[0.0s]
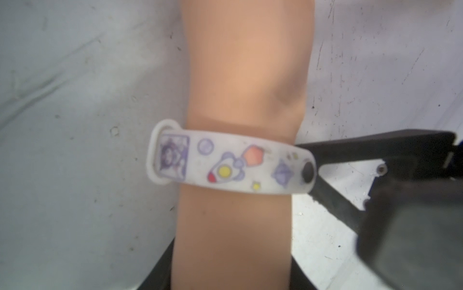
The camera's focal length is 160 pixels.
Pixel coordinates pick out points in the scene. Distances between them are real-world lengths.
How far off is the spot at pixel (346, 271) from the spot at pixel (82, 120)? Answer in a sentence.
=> The distance is about 22.0 centimeters.
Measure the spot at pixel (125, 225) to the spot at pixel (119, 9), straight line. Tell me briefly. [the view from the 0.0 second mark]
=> approx 8.9 centimeters
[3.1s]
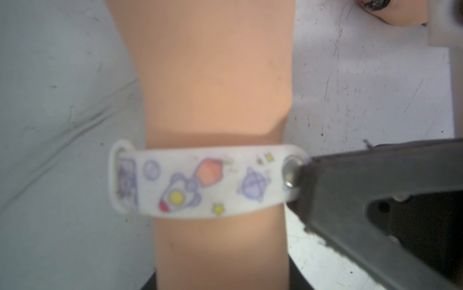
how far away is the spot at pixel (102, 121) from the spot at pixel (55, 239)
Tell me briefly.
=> About 5.2 centimeters, straight-line.
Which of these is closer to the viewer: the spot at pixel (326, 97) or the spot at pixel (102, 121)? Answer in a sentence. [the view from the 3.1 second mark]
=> The spot at pixel (102, 121) is closer.
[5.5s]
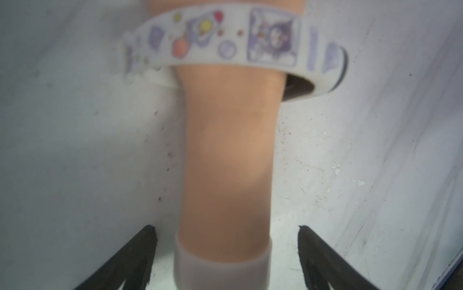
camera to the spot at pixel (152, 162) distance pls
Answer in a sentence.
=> I'd say 8.6 centimeters.
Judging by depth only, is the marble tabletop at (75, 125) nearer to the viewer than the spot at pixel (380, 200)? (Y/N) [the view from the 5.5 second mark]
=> Y
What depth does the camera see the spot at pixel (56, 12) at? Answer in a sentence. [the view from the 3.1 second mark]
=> The spot at pixel (56, 12) sits about 6.6 centimeters away.
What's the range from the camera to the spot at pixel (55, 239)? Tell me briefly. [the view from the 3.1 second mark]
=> Roughly 7.1 centimeters.
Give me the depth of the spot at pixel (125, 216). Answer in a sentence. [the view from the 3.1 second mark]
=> That's 8.0 centimeters.
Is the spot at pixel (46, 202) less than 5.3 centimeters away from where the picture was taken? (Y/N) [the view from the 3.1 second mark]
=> N
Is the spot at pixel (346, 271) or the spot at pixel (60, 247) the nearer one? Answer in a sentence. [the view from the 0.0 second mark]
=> That's the spot at pixel (60, 247).
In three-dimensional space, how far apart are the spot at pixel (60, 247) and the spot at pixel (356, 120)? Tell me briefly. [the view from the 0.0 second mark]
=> Roughly 18.7 centimeters in a straight line.
